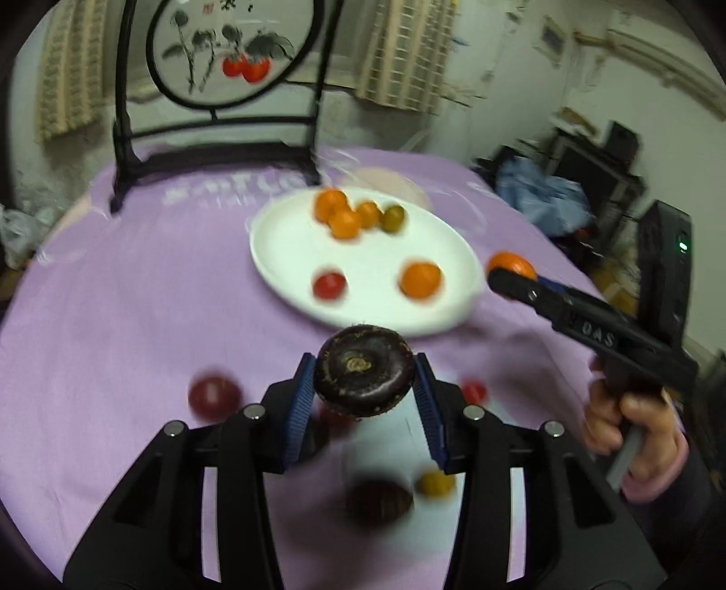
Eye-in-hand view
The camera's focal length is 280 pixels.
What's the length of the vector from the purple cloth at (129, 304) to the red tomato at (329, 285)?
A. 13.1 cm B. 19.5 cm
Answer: B
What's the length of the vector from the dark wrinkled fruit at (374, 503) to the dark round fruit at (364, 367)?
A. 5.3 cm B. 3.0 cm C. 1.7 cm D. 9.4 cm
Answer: D
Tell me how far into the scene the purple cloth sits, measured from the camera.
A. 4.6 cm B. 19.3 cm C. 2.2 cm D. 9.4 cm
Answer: B
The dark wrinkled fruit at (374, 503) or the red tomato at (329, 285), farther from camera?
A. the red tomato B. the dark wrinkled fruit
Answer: A
